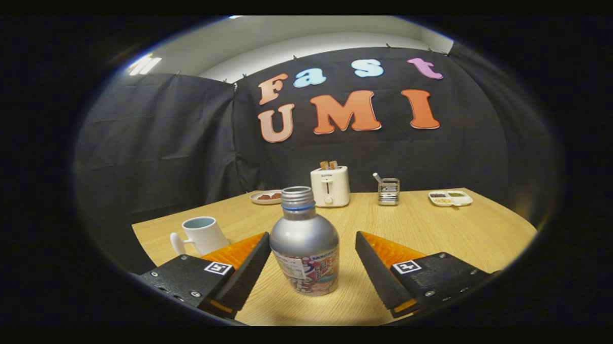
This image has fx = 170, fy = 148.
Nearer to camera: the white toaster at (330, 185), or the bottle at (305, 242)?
The bottle is nearer.
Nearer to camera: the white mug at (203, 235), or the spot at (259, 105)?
The white mug at (203, 235) is nearer.
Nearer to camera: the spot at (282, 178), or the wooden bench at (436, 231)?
The wooden bench at (436, 231) is nearer.
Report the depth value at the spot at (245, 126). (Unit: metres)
I'd estimate 1.111 metres.
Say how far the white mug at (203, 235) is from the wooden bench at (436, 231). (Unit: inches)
That's roughly 20.2 inches.
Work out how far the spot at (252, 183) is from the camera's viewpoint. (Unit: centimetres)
It's 115.0 centimetres away.
